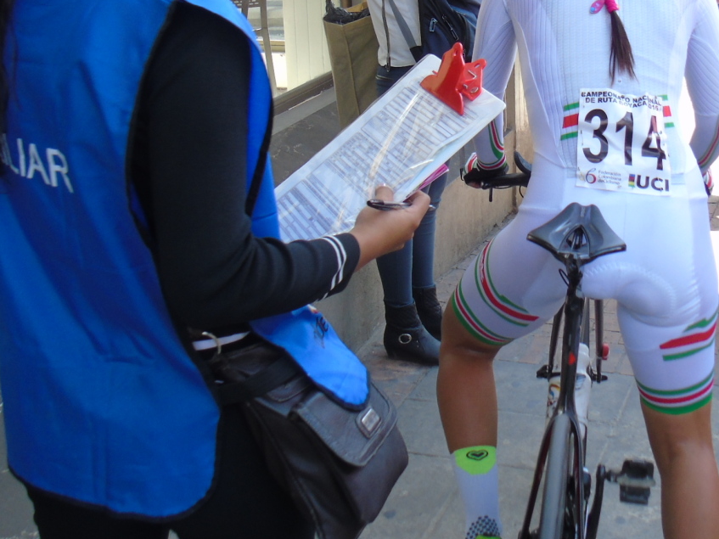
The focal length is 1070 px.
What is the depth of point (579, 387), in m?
2.49
